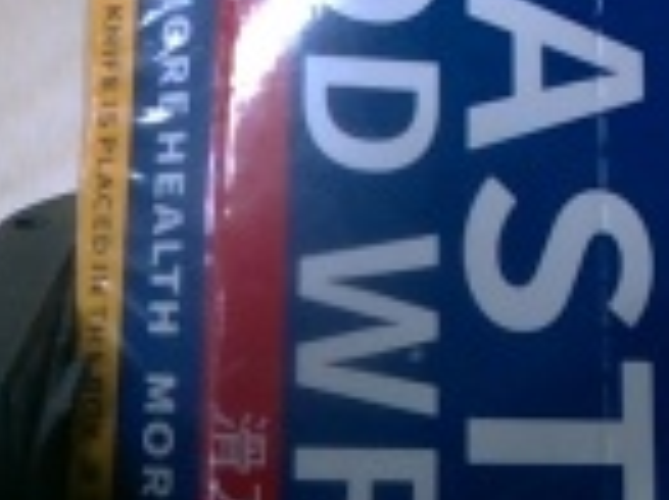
distance from camera to the spot at <543, 48>: 7.4cm
distance from camera to the spot at <559, 135>: 7.3cm
camera range to the spot at <370, 313>: 7.0cm
the spot at <319, 390> depth (from camera): 6.9cm
Distance (the spot at <385, 303>, the spot at <559, 135>): 1.6cm
